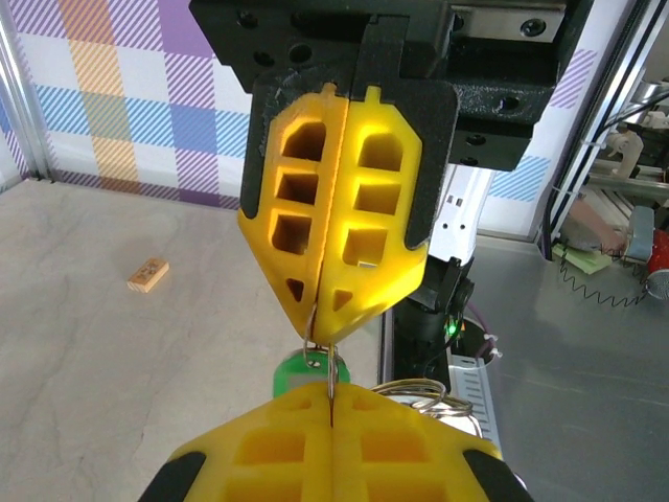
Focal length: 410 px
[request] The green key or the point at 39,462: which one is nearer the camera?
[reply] The green key
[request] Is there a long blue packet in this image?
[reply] No
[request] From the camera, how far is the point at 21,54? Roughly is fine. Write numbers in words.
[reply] Twenty-nine inches
